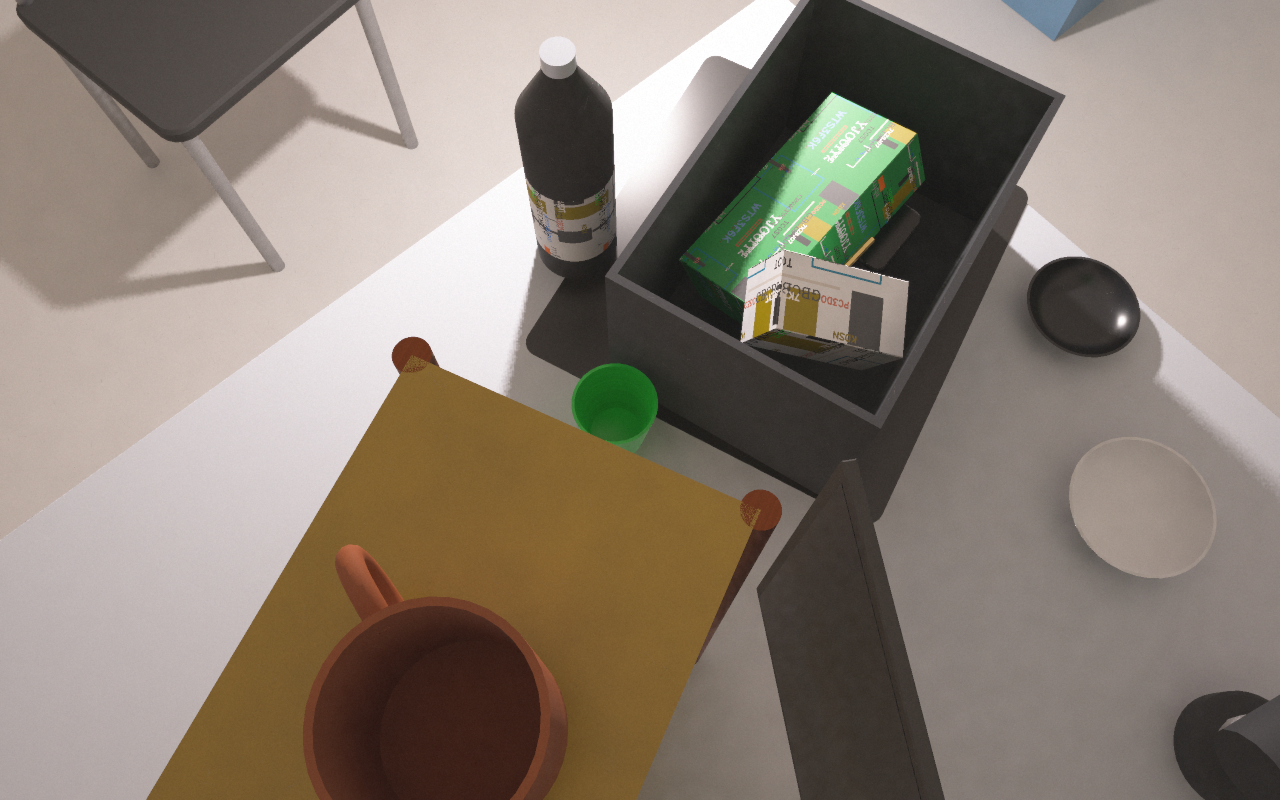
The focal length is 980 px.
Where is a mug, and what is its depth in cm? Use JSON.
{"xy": [430, 701], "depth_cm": 38.8}
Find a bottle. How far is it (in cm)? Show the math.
Position in the image: (568, 163)
Opposite edges: (522, 160), (613, 155)
Size in pixels = √((613 − 522)² + (160 − 155)²) = 91 px
Real size ≈ 8.4 cm
Distance from the camera = focal length × real size / size in pixels = 980 × 8.4 / 91 = 90.5 cm
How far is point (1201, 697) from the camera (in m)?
0.912
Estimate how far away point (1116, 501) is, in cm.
98.6
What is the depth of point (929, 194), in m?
1.105
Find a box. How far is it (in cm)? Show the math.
Position in the image: (824, 311)
Opposite edges: (746, 292), (904, 328)
Size in pixels = √((904 − 746)² + (328 − 292)²) = 162 px
Real size ≈ 13.9 cm
Distance from the camera = focal length × real size / size in pixels = 980 × 13.9 / 162 = 84.1 cm
